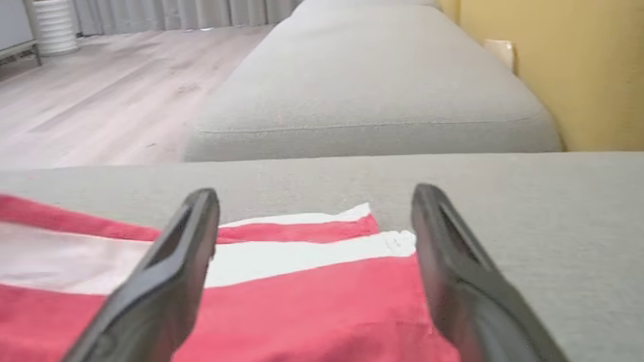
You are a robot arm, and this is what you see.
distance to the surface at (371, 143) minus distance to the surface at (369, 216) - 338mm
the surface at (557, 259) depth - 300mm
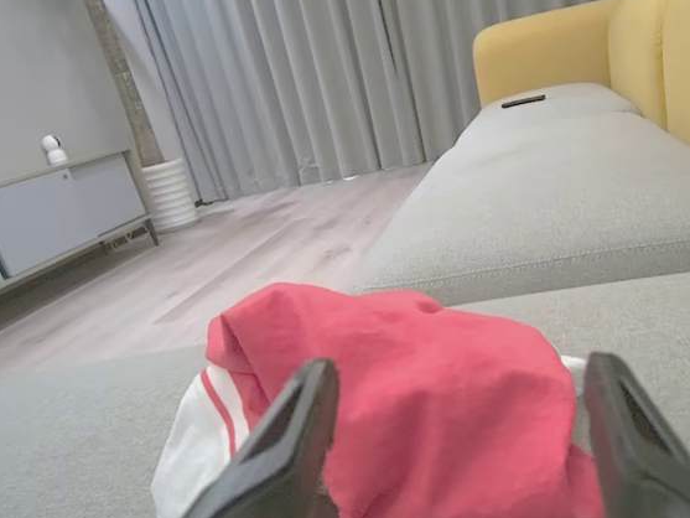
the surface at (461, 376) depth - 209mm
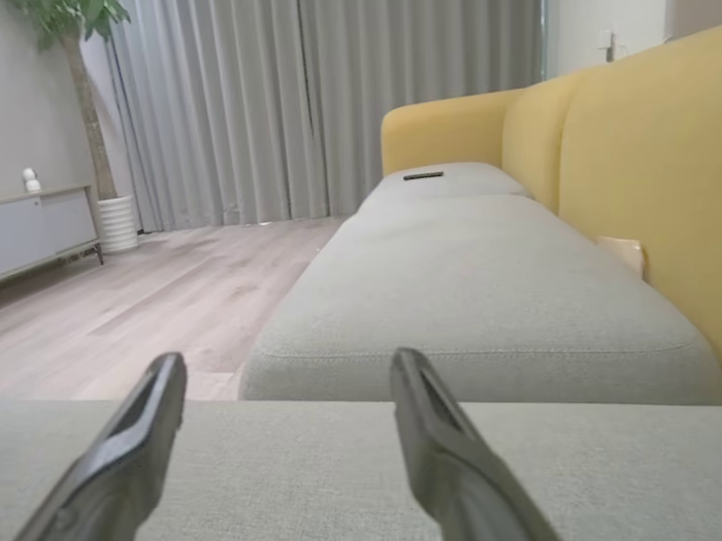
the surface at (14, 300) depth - 2388mm
